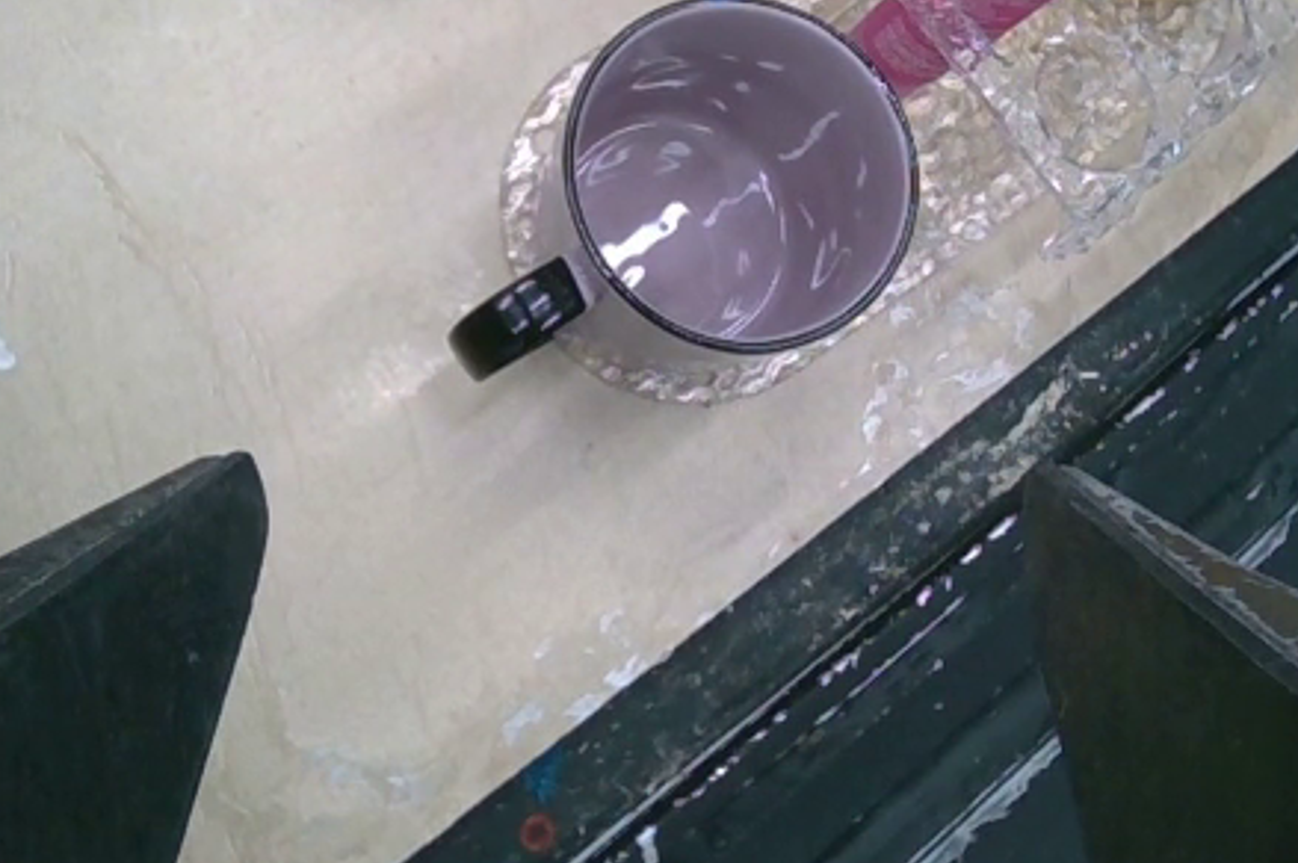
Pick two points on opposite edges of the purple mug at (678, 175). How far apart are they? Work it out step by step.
Actual span ≈ 8.7 cm
Edges: (667, 6), (691, 363)
Apparent span = sqrt((691 - 667)^2 + (363 - 6)^2) = 358 px
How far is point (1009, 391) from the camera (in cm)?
41.9
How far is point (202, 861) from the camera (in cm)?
33.2
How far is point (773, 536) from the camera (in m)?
0.389
